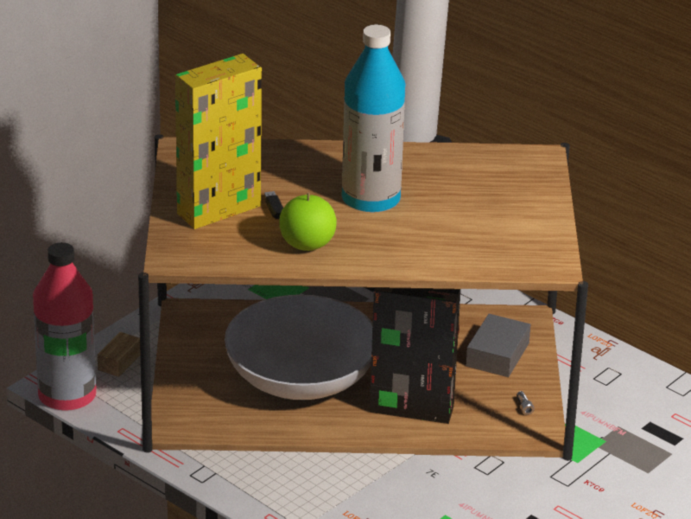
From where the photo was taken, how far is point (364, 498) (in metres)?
2.97

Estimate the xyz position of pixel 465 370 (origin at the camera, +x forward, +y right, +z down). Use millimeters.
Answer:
(3161, 145, 134)

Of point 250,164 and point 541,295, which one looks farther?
point 541,295

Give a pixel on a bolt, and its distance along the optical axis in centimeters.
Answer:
(525, 403), 308.5 centimeters

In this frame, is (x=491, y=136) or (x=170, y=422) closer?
(x=170, y=422)

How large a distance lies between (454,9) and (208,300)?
8.740ft

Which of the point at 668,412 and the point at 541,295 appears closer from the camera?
the point at 668,412

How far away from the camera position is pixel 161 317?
3237mm

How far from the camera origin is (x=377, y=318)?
9.875 feet

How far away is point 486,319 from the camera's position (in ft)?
10.49

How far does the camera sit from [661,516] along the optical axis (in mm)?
2957

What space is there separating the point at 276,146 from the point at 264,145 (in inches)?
0.57

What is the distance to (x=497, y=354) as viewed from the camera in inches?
123.62

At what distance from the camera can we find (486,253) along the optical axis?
2951 mm

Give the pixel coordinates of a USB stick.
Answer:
(274, 204)

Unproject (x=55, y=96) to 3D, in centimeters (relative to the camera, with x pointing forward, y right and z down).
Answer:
(348.7, -38.6, -21.7)

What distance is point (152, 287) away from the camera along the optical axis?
3821 mm

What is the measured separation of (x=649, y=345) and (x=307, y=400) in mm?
1789

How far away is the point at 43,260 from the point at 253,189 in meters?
0.68
